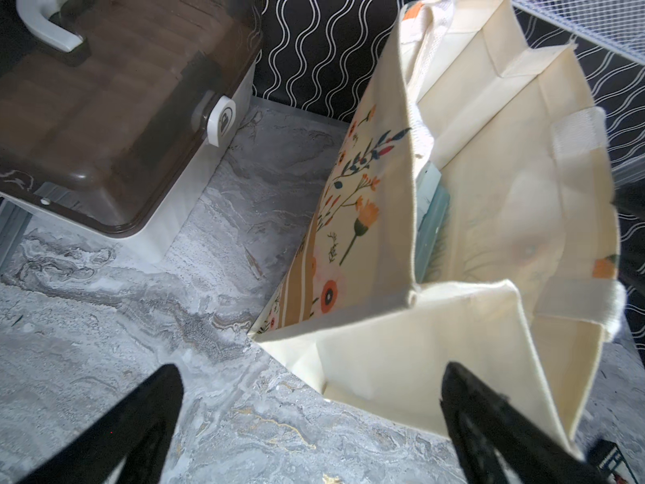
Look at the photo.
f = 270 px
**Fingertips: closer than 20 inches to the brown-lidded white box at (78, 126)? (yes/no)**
yes

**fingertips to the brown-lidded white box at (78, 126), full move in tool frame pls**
left 6.9 inches, up 2.4 inches, forward 5.9 inches

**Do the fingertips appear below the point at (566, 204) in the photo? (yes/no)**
yes

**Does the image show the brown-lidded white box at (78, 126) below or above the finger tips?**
above

